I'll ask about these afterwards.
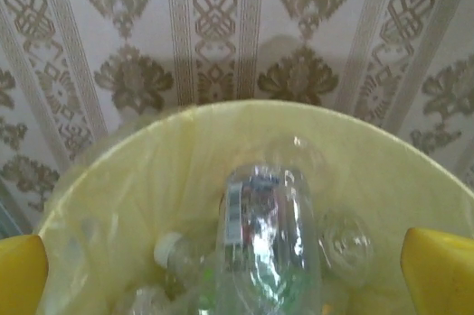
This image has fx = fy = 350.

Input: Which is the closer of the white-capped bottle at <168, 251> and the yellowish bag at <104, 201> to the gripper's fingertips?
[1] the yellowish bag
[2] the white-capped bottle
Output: [1]
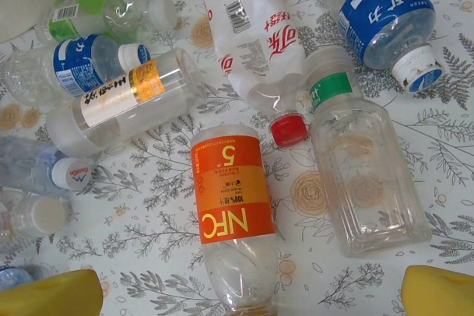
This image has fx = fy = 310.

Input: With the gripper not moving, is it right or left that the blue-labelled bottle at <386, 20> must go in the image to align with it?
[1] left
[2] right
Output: [1]
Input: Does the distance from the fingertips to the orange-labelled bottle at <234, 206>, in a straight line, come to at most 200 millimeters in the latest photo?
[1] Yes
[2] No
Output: [1]
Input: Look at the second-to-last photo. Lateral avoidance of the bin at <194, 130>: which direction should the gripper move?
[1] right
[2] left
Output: [1]
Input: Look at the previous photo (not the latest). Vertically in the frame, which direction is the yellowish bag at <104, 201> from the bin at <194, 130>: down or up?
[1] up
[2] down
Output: [2]
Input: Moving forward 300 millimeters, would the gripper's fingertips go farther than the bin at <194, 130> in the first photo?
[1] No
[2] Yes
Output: [2]
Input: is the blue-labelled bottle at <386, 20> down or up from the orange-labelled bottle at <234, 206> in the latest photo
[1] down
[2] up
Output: [2]
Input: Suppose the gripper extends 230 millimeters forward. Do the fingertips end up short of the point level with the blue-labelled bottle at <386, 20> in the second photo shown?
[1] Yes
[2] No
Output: [2]
